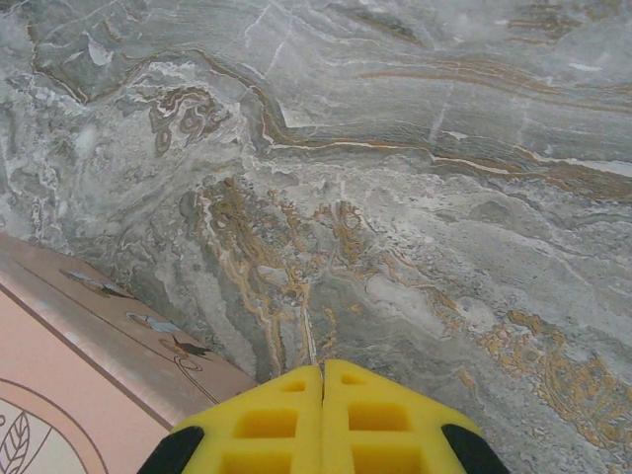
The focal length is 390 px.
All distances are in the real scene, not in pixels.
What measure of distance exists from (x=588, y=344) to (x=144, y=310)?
196mm

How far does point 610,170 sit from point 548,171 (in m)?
0.025

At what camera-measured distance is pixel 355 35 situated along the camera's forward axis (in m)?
0.226

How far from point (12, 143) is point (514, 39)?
0.317 meters

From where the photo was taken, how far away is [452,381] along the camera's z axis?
0.519ft

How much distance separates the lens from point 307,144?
20.9cm

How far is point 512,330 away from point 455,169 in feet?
0.256

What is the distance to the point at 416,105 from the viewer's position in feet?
0.665

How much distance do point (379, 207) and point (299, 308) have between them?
6.2cm

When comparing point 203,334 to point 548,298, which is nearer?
point 548,298

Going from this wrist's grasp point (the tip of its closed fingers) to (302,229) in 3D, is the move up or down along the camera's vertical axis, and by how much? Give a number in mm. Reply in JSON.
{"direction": "up", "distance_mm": 39}

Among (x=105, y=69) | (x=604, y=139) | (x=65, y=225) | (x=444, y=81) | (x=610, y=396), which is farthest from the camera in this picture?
(x=105, y=69)

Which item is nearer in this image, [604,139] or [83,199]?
[604,139]

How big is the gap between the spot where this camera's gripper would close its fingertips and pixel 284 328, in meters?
0.088

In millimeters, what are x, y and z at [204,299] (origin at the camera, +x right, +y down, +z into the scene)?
(-56, 32, 192)

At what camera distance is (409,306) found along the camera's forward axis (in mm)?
171

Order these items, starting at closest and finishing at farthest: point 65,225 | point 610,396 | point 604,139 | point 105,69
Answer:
point 610,396
point 604,139
point 65,225
point 105,69

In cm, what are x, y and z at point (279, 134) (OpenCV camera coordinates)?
(-2.1, -5.7, 21.4)

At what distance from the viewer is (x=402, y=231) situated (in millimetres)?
183

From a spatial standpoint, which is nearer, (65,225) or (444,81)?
(444,81)

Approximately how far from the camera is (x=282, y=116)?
0.218 meters

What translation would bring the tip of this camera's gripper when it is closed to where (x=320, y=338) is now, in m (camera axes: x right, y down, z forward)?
(0.000, 0.010, 0.081)

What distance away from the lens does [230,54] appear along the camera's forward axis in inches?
9.50

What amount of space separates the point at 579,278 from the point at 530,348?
0.119 feet

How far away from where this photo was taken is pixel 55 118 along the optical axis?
0.255 m

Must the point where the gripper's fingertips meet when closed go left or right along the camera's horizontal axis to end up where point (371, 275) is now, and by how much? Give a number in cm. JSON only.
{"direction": "right", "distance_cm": 2.4}

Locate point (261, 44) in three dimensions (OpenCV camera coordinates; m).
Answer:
(-0.035, -0.119, 0.239)
